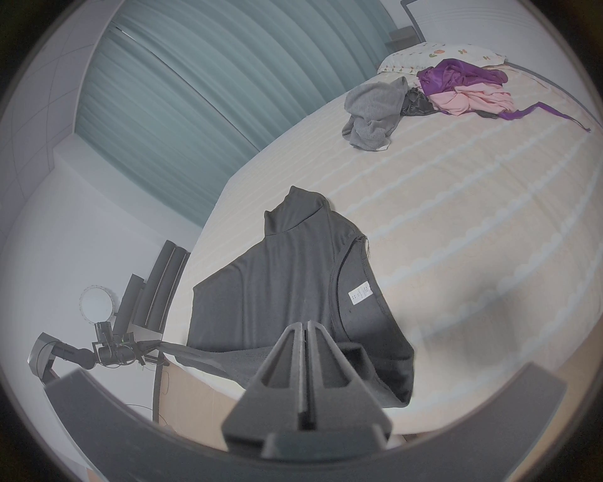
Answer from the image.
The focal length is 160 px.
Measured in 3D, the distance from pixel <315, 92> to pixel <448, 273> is 64in.
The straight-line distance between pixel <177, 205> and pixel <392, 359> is 113in.
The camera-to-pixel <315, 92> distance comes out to 43in.
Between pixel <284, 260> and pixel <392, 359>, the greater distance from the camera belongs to pixel <284, 260>.
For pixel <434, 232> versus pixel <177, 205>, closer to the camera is pixel <434, 232>.
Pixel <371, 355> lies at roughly 6in from the camera.
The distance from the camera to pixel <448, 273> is 6in.
